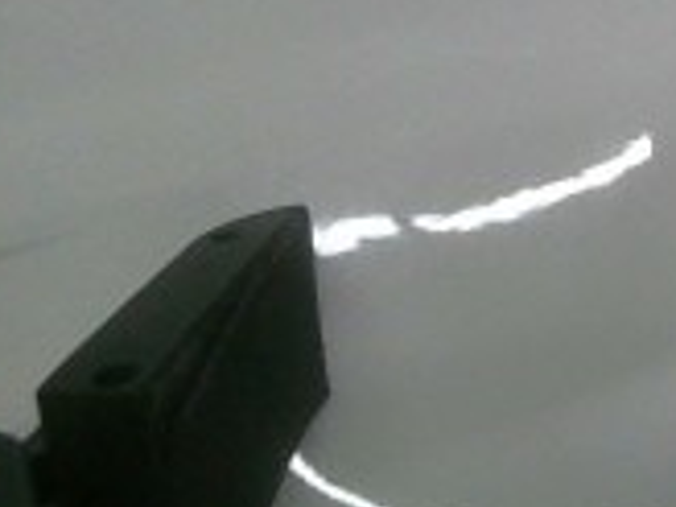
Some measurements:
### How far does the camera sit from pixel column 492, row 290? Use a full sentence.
Pixel column 492, row 290 has a depth from the camera of 120mm.

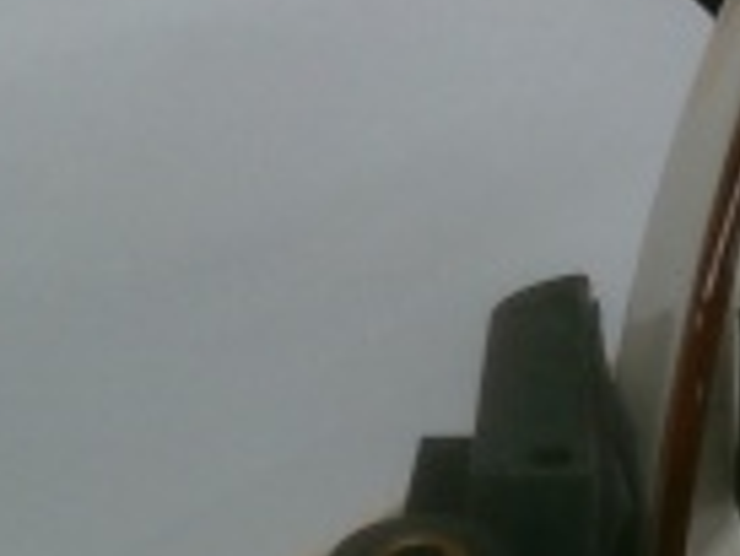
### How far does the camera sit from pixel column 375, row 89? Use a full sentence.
Pixel column 375, row 89 has a depth from the camera of 378mm.

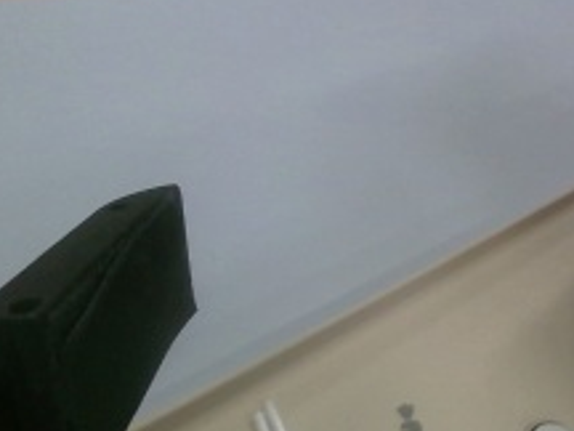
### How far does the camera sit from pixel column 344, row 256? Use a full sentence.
Pixel column 344, row 256 has a depth from the camera of 251mm.

